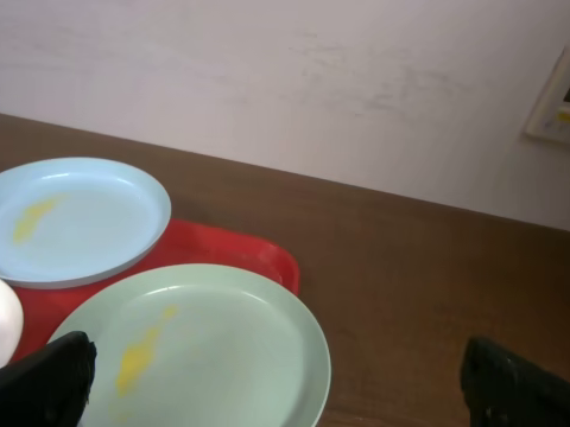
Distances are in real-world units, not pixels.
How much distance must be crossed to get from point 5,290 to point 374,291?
32.6 cm

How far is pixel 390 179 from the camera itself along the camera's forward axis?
0.628 meters

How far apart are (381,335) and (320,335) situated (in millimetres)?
98

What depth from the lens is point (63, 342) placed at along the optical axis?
0.274ft

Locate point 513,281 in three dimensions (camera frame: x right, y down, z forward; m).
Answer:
(0.282, 0.084, 0.479)

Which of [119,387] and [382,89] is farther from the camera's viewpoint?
[382,89]

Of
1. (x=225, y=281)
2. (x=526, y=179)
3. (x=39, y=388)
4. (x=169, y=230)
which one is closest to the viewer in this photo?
(x=39, y=388)

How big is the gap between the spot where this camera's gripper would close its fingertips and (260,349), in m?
0.208

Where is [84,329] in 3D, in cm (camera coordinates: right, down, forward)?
(-14.3, 8.3, 27.1)

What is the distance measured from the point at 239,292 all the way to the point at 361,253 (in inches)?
7.41

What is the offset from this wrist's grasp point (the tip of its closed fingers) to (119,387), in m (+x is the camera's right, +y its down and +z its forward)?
(-0.105, 0.079, 0.152)

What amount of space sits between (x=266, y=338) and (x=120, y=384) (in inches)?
4.21

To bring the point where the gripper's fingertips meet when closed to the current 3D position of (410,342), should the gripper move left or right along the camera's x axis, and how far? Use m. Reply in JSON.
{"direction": "right", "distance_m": 0.116}

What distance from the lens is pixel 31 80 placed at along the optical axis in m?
0.579

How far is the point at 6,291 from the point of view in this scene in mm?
273

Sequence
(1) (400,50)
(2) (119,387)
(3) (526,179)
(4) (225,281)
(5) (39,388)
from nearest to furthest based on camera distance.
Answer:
1. (5) (39,388)
2. (2) (119,387)
3. (4) (225,281)
4. (1) (400,50)
5. (3) (526,179)

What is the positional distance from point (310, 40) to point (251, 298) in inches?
15.17

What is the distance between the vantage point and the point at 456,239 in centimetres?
54.8

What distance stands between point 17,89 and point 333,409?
64.4cm

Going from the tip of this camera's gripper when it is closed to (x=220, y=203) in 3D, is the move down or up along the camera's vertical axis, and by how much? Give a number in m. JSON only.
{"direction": "up", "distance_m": 0.048}

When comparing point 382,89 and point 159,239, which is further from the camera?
point 382,89

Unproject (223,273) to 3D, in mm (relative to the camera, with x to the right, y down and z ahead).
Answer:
(-53, 52, 336)

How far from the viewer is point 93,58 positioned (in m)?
0.562

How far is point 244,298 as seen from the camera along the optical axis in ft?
1.076

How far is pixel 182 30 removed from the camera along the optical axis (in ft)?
1.773

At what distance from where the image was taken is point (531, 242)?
0.590m
